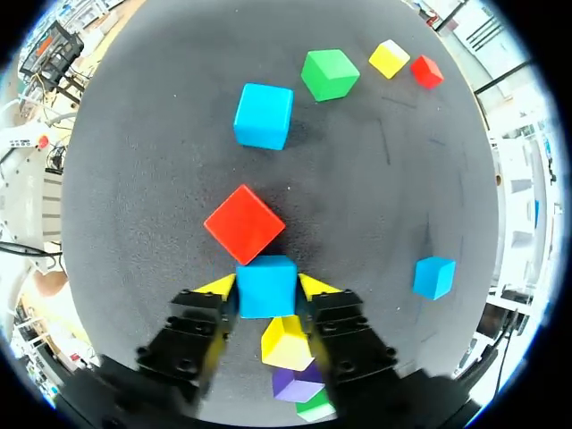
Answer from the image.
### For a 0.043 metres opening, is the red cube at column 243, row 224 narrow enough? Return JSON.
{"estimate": true}

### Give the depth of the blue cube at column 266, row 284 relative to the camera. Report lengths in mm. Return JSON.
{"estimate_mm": 87}

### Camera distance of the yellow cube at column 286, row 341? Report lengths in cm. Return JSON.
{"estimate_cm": 9}

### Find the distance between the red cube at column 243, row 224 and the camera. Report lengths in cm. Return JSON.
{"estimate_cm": 9}

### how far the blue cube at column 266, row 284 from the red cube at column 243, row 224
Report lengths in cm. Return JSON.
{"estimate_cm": 3}

